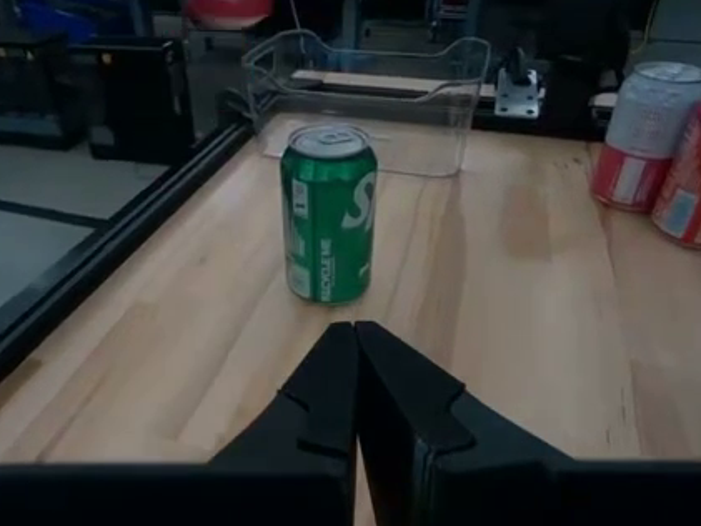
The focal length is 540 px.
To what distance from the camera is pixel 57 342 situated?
36.3 centimetres

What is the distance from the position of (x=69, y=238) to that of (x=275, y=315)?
1.902 m

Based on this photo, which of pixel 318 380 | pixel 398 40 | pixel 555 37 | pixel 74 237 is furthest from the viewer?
pixel 398 40

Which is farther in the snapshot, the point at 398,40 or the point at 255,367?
the point at 398,40

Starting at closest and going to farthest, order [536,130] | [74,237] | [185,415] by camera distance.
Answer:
[185,415], [536,130], [74,237]

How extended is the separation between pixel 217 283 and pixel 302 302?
0.072 meters

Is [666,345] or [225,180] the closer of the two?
[666,345]

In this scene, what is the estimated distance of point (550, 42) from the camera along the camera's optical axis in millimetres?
623

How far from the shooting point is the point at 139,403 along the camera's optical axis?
324 mm

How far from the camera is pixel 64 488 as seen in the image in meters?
0.033

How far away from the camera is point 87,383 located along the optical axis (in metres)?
0.335

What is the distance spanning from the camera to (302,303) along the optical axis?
40.8 centimetres

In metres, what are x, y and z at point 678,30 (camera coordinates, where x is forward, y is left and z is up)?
(3.769, -2.174, 1.551)

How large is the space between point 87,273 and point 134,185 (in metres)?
2.129

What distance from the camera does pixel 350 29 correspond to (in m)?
2.783

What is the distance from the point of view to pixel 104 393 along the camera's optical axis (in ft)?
1.079

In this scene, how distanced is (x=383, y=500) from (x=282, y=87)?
0.537 metres

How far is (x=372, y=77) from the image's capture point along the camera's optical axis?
81.4 centimetres

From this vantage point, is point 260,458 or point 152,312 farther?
point 152,312

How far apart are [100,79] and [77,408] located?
2.473 metres

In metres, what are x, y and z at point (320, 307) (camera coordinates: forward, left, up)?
(0.405, 0.023, -0.033)

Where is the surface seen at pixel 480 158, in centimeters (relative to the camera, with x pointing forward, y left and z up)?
(61.9, -14.4, 11.7)

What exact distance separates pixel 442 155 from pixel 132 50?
7.094 ft
